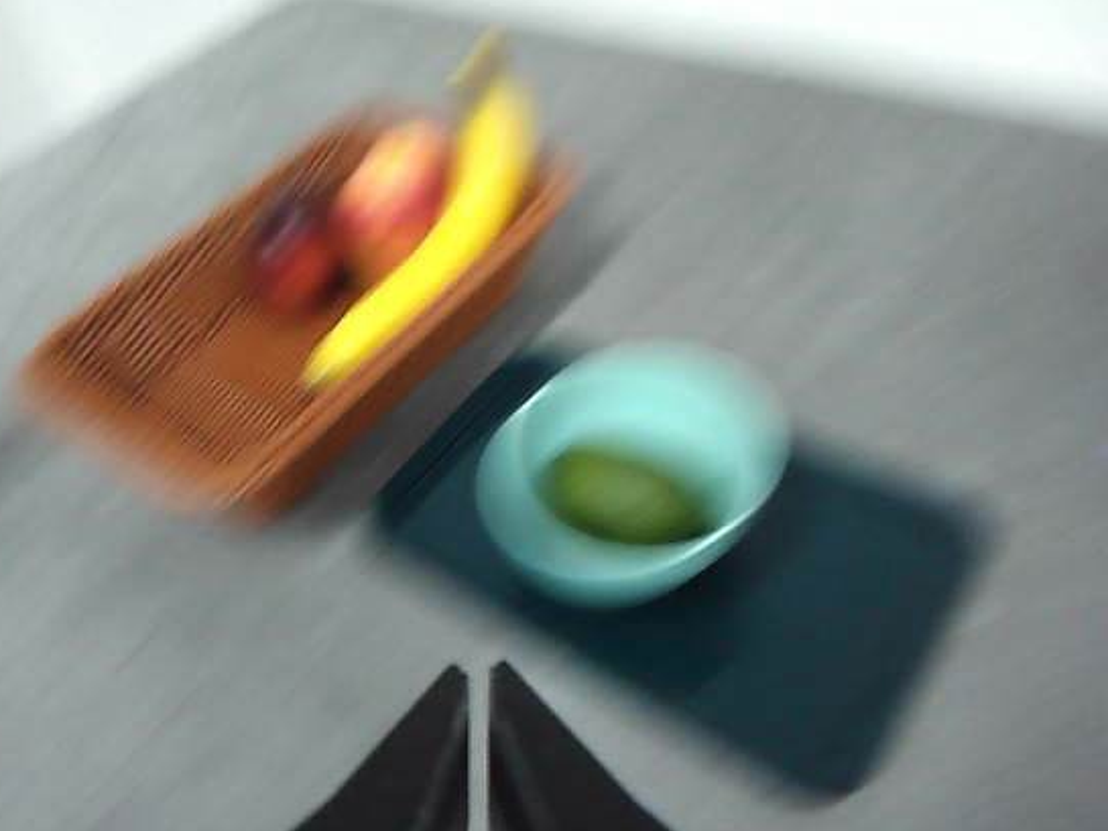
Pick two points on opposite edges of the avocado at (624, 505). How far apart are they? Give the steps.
Real span ≈ 3.9 cm
Endpoints: (612, 542), (640, 459)
Span in the image = √((640 − 612)² + (542 − 459)²) = 88 px
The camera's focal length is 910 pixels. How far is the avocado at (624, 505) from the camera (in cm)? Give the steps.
Depth = focal length × real span / span in the image = 910 × 3.9 / 88 = 40.3 cm
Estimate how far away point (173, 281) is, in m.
0.548
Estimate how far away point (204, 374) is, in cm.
55.9
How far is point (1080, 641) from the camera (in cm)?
38.4
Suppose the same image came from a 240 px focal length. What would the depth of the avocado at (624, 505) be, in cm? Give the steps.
Depth = focal length × real span / span in the image = 240 × 3.9 / 88 = 10.6 cm
